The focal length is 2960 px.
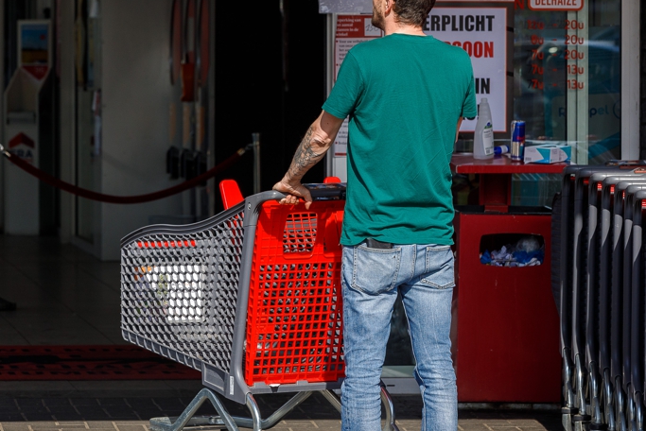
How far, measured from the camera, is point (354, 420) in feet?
34.0

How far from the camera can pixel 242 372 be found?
35.2 ft

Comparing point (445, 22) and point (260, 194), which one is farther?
point (445, 22)

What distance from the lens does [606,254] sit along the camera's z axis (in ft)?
38.1

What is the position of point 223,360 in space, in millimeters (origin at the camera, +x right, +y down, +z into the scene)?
(-366, 535, 10917)

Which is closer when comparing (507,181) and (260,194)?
(260,194)

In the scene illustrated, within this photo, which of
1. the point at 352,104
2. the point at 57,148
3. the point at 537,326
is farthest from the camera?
the point at 57,148

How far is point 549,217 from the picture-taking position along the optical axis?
13.7 meters

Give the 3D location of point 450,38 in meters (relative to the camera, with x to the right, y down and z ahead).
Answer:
(0.64, -0.89, 14.91)

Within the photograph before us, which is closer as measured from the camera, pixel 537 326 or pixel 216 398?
pixel 216 398

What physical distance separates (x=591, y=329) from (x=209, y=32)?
12.1m

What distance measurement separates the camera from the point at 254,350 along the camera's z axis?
1071 centimetres

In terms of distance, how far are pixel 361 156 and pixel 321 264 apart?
0.65 metres

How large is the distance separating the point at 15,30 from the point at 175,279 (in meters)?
19.4

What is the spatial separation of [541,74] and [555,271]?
98.9 inches

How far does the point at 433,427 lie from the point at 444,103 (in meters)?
1.14

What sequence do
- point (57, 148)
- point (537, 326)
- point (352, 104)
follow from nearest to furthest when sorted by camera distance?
point (352, 104)
point (537, 326)
point (57, 148)

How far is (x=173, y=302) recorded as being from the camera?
11.4m

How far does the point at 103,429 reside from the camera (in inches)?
521

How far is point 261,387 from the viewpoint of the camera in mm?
10686

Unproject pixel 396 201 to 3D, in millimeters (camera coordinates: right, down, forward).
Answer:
(255, -47, 10255)

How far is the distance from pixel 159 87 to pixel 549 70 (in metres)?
11.5

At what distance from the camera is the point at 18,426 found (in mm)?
13260
